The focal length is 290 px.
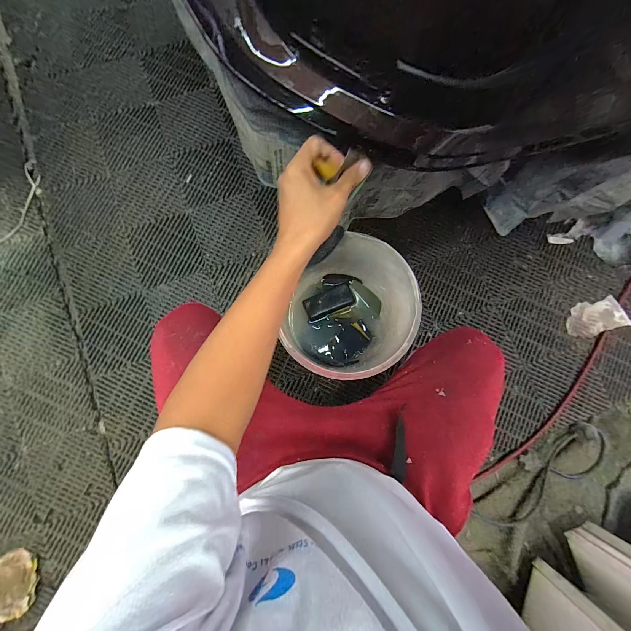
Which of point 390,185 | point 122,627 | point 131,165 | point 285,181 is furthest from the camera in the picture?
point 131,165

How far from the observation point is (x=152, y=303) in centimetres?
86.0

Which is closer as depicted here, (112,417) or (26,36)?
(112,417)

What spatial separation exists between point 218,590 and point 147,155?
110.4 centimetres

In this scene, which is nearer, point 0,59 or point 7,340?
point 7,340

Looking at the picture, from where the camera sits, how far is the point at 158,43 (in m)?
0.983

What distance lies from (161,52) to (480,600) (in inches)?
59.30

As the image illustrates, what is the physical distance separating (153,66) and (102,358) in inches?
38.90

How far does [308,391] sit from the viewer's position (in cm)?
84.2

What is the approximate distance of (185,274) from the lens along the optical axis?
886mm

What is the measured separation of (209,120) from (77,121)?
41.6 centimetres

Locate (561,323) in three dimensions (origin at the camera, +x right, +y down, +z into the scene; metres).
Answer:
(0.756, 0.025, 0.876)

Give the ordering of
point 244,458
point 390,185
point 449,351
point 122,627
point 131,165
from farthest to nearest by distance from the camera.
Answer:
point 131,165 → point 390,185 → point 449,351 → point 244,458 → point 122,627

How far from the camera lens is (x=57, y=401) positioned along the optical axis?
0.805 m

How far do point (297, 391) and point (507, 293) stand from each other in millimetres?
722

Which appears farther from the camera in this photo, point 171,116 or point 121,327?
point 171,116

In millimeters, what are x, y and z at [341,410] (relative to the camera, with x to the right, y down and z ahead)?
(45, 164, 494)

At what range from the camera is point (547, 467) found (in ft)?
2.668

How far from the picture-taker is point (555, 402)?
855 millimetres

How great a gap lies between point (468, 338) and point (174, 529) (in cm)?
52.4

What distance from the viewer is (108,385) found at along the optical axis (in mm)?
819

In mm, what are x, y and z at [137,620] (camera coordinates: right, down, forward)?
(-100, 172, 161)

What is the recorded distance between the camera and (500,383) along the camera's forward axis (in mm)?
527
